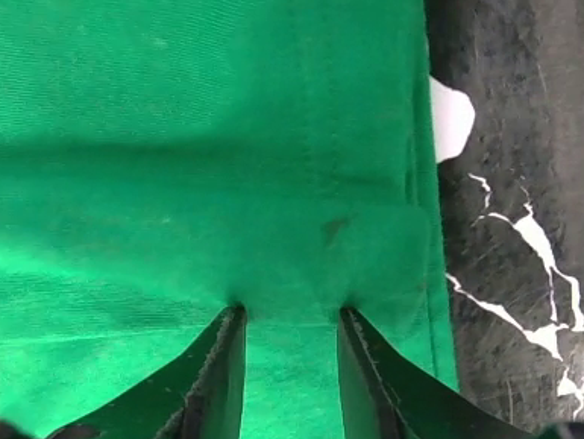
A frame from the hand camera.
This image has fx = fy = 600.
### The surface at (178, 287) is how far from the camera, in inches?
~5.8 in

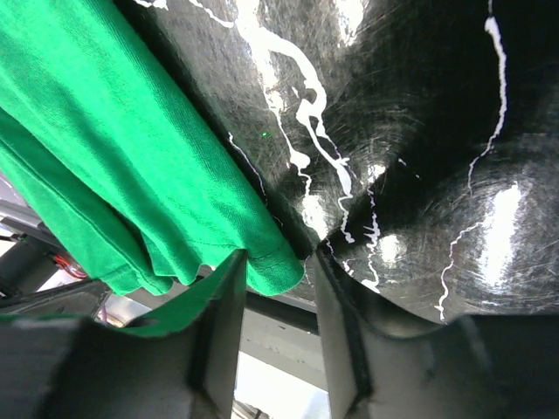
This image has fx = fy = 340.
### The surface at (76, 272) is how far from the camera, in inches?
~18.3 in

